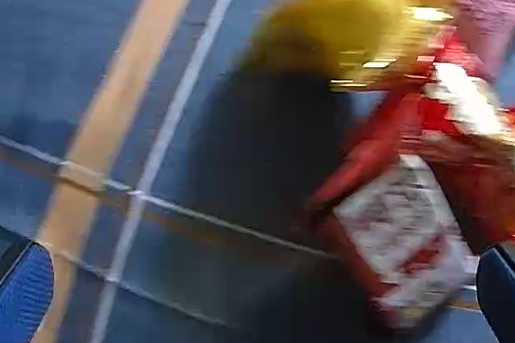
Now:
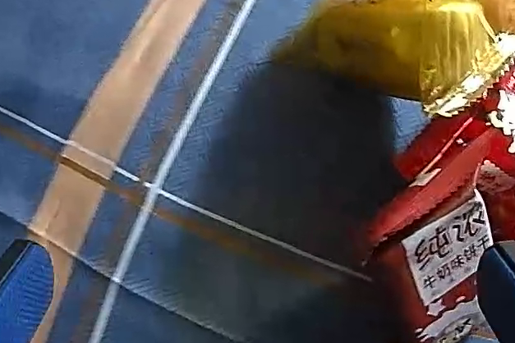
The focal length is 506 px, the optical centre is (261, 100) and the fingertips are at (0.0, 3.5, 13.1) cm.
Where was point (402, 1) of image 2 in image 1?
out of view
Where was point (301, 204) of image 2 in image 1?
[272, 196]
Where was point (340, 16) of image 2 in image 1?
[281, 18]
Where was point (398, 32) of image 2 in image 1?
[321, 21]
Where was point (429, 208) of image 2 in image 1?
[362, 177]
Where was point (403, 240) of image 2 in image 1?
[336, 208]
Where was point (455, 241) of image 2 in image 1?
[399, 208]
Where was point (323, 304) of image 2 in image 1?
[300, 286]
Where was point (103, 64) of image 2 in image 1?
[89, 92]
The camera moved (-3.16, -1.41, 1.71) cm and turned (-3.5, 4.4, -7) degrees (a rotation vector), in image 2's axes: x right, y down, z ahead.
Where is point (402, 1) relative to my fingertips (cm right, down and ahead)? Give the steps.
In image 1: out of view, so can't triangulate
Estimated depth: about 15.7 cm
Right of the camera: about 4.6 cm
Down from the camera: about -3.2 cm
From the fingertips = (right, down, depth) - fingertips = (4.6, -3.2, 15.7) - (0.0, 3.5, 13.1) = (4.6, -6.7, 2.6) cm
Would the fingertips close on that exact spot? no
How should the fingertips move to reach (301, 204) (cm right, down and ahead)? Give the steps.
In image 1: (272, 196)
Lens distortion: small
Without the rotation = (272, 196) rotated by (3.5, -4.4, 7) degrees = (223, 163)
Parallax in x = 223 - 301 = -78 px
Pixels from centre = 223 - 261 = -38 px
Depth = (focal length * move right - pixels from centre * move ahead) / parallax = (506 * (-3.16) - (-38) * 1.71) / (-78) = (-1598.96 - (-64.98)) / (-78) = -1533.98 / (-78) = 19.7 cm
Right of the camera = (x - centre x) * depth / focal length = (301 - 261) * 19.7 / 506 = 1.6 cm
Down from the camera = (y - centre y) * depth / focal length = (204 - 100) * 19.7 / 506 = 4.0 cm
From the fingertips = (right, down, depth) - fingertips = (1.6, 4.0, 19.7) - (0.0, 3.5, 13.1) = (1.6, 0.5, 6.6) cm
Would the fingertips close on that exact spot? no
